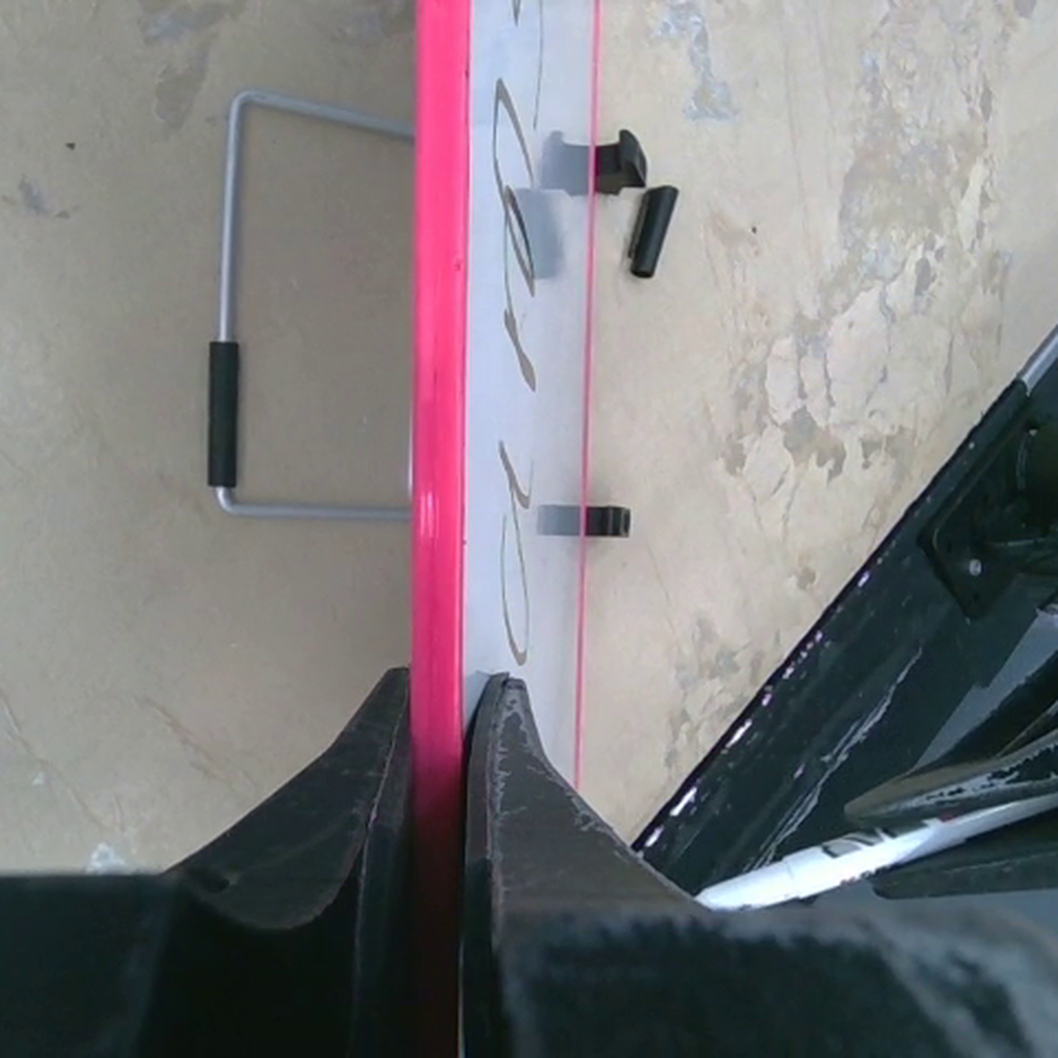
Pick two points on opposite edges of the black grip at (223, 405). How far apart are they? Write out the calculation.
Real size ≈ 5.2 cm
Edges: (223, 342), (223, 486)
Size in pixels = 486 − 342 = 144 px
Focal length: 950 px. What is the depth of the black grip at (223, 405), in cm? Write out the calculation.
Distance = focal length × real size ÷ size in pixels = 950 × 5.2 ÷ 144 = 34.3 cm
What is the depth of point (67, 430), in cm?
32.3
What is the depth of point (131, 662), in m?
0.338
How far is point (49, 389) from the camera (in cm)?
31.9
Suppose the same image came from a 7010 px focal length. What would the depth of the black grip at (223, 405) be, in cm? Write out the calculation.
Distance = focal length × real size ÷ size in pixels = 7010 × 5.2 ÷ 144 = 253.1 cm
